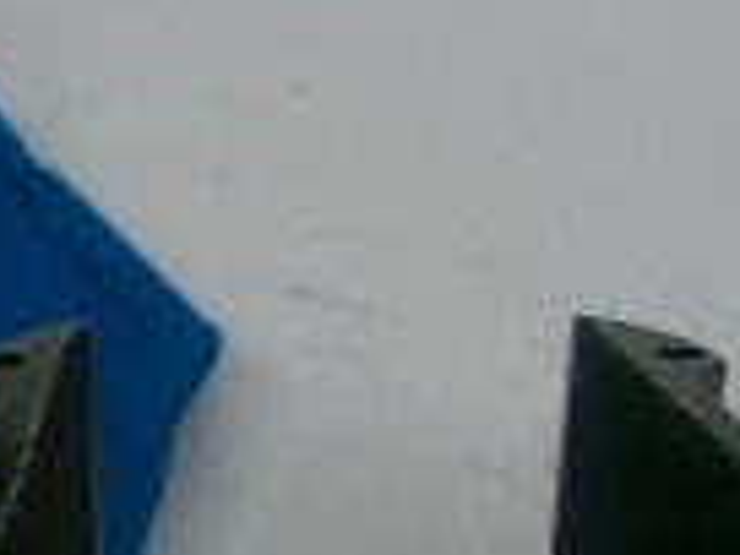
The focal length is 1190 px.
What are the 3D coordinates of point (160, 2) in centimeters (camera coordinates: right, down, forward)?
(-3.9, -5.0, 22.2)

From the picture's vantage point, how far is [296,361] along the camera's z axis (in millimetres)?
167

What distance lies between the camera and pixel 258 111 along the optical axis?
0.658ft

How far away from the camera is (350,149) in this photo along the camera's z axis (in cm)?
19.3

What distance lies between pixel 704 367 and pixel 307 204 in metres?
0.09

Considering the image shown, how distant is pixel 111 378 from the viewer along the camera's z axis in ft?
0.53

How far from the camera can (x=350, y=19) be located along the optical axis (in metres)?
0.21

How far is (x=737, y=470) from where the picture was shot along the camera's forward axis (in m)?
0.08

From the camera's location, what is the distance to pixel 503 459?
0.15 m

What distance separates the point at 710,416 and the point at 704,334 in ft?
0.25

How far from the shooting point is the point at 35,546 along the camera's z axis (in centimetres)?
8.0

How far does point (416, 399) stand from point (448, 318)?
0.01 meters

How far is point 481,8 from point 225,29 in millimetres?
44

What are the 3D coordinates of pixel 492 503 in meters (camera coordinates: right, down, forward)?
(0.015, 0.029, 0.150)

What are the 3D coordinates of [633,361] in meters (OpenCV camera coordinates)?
(0.021, 0.007, 0.100)

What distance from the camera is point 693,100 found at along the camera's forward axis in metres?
0.19
